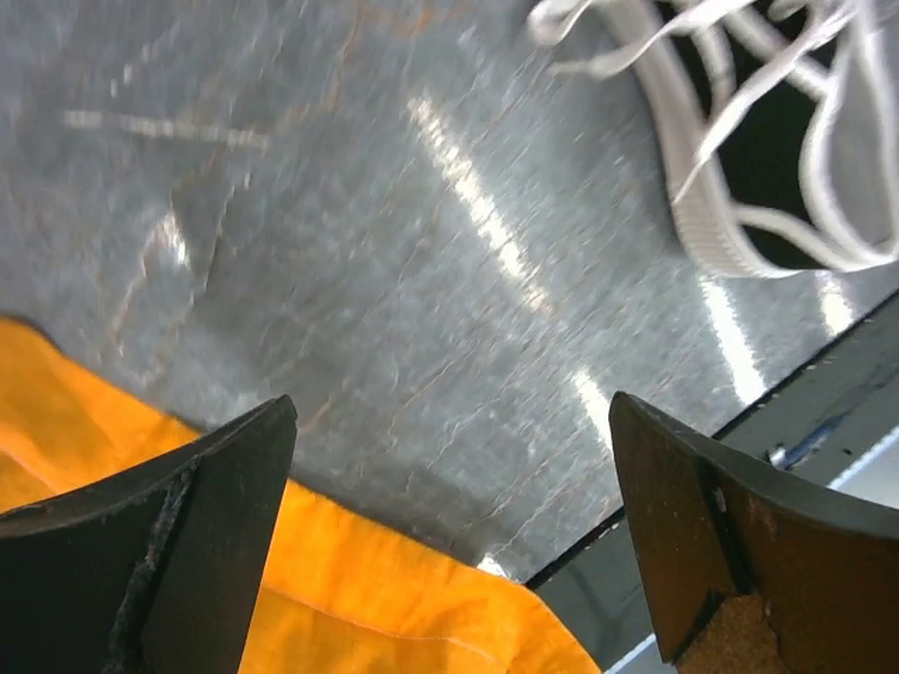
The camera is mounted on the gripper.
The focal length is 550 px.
> Which way to the shoe from the tool tip, left or right?
(A) right (B) left
A
> How much further along its pointing direction must the tool tip go to reach the level of the shoe?
(A) 0.07 m (B) 0.19 m (C) 0.12 m (D) 0.31 m
C
